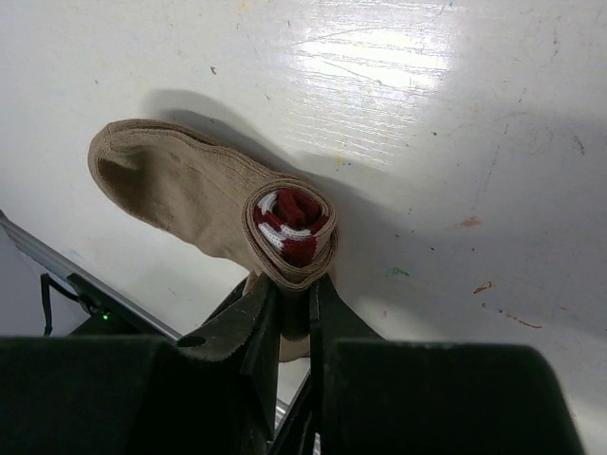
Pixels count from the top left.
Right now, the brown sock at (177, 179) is 7.9 centimeters from the gripper tips.
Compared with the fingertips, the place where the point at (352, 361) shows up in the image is lower.
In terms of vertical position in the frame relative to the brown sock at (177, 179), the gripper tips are further down.
